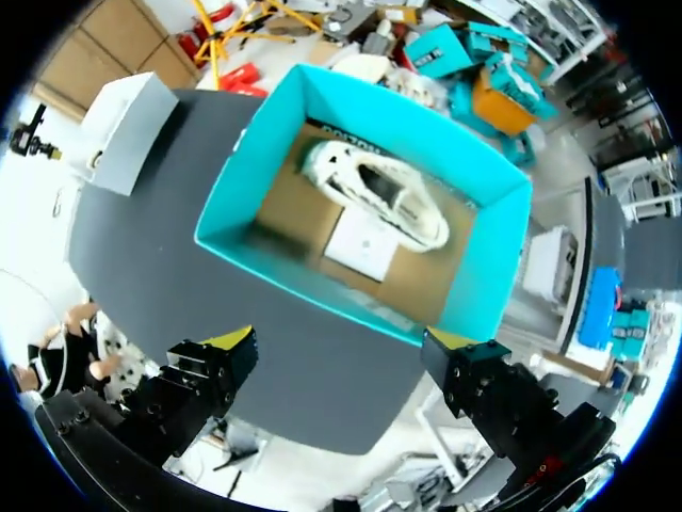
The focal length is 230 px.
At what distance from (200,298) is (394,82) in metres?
1.430

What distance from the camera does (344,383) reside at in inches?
15.06

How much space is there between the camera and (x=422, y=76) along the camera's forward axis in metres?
1.005

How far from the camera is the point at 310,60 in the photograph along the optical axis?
3.797 ft

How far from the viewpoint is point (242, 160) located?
25.4cm

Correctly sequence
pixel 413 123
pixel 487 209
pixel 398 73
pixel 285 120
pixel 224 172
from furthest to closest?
pixel 398 73 → pixel 487 209 → pixel 285 120 → pixel 413 123 → pixel 224 172

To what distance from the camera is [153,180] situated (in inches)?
14.88

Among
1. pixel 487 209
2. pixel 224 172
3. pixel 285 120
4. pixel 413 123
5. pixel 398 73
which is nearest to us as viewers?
pixel 224 172

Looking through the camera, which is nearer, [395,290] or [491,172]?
[491,172]

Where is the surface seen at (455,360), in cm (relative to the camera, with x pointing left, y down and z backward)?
(-4.8, 4.5, -7.9)

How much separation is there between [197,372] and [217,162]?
443 millimetres

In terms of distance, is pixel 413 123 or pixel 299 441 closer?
pixel 413 123

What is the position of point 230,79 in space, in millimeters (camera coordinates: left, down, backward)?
(747, -1181, -1054)

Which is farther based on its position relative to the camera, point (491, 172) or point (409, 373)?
point (409, 373)

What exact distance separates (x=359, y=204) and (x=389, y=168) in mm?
72

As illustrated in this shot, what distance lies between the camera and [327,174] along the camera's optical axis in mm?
329

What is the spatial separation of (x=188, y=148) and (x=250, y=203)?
0.258 meters

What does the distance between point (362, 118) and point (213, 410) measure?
0.385m

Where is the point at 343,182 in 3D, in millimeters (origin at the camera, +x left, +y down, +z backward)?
(-4, -104, -321)

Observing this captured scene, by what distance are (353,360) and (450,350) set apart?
337 millimetres

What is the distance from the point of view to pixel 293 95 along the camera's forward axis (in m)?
0.284

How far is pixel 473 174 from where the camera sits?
1.013 ft

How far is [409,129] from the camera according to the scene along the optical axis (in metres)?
0.294
